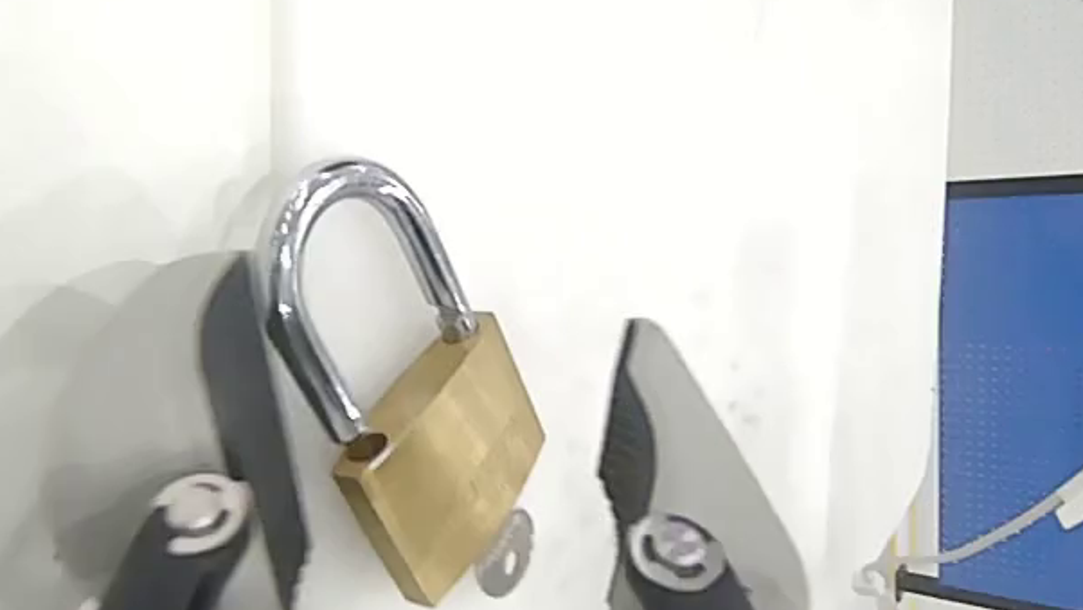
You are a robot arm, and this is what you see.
Query: wondering how long the brass padlock is
[inches] Roughly is fine.
Result: 3
Query: Between the steel shackle at x=342, y=179 and the brass padlock at x=438, y=463, what's the distance, in inches? Roughly is fine.
Result: 2
Query: Estimate how far from the lens the steel shackle is. [inches] Roughly is fine.
Result: 6
